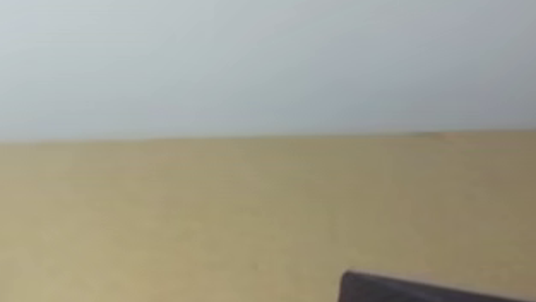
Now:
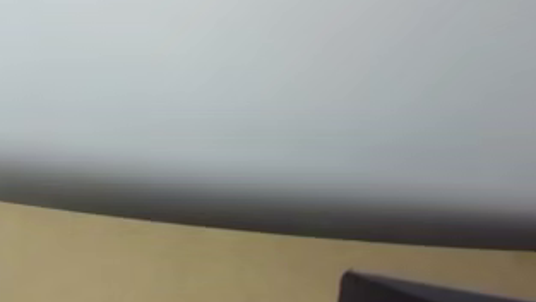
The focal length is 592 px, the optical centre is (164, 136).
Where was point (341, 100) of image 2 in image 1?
[219, 46]
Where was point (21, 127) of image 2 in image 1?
out of view
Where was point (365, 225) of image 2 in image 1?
hidden
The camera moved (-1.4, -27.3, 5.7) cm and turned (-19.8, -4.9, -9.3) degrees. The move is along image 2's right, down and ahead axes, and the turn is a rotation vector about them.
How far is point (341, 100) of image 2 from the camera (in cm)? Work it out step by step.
Match in image 1: (219, 46)
Lens distortion: too large to triangulate
Depth ≈ 53.4 cm
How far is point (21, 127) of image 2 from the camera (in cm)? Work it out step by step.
Match in image 1: out of view, so can't triangulate
Depth ≈ 58.6 cm
